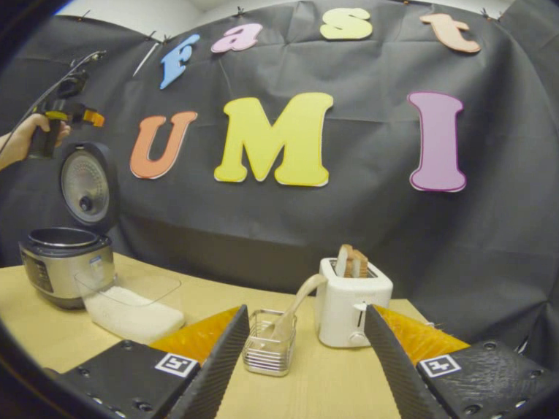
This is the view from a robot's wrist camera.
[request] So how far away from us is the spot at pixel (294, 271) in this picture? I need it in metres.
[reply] 0.627 m
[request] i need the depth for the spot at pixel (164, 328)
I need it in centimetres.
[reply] 35.0 cm
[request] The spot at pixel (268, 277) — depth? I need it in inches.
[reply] 25.8 in
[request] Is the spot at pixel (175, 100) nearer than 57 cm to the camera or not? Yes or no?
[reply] no
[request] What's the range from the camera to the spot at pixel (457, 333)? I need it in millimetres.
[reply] 461 mm
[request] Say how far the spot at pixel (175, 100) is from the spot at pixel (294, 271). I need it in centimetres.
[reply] 86.7 cm
